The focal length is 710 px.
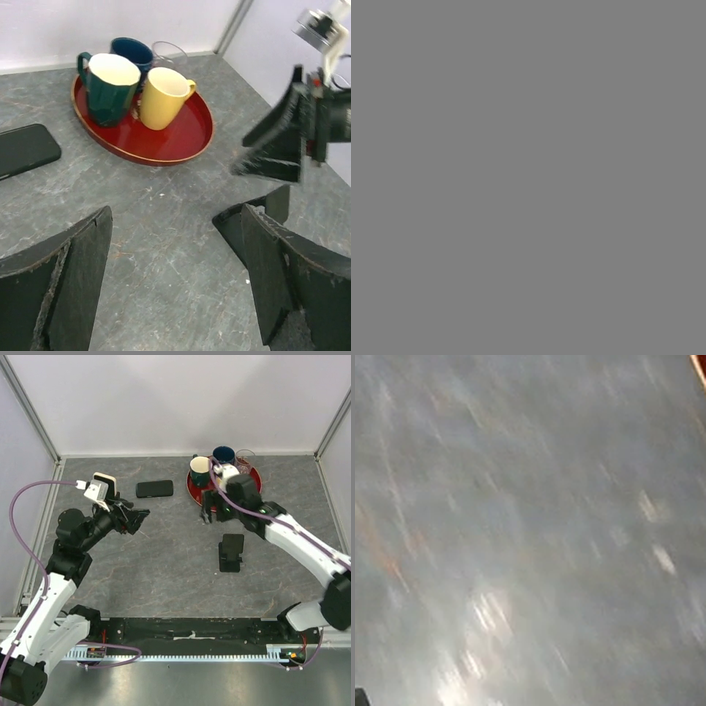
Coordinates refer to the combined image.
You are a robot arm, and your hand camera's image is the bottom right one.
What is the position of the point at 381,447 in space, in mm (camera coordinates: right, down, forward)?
(-74, -40, 360)

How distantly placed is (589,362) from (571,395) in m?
0.017

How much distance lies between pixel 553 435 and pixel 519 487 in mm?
29

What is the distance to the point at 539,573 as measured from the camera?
1.082 ft

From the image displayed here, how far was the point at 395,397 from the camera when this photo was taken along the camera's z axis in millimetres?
362

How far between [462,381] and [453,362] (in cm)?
1.1

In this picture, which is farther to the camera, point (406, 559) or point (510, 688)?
point (406, 559)

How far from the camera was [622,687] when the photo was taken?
31.2 centimetres

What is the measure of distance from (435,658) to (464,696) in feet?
0.076

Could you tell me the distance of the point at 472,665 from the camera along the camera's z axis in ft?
1.084

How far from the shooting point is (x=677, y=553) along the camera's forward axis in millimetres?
316

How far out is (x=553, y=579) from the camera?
0.328m

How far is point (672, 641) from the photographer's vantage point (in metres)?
0.310

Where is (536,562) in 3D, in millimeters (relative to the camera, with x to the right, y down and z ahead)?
(3, 16, 331)

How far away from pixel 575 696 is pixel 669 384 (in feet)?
0.488

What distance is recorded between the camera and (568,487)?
13.10 inches

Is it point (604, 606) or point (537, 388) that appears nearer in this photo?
point (604, 606)

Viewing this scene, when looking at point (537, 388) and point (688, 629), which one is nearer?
point (688, 629)

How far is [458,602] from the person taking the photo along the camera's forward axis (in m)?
0.337

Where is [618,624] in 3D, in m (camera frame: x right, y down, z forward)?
(0.040, 0.043, 0.317)

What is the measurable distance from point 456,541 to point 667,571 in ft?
0.333
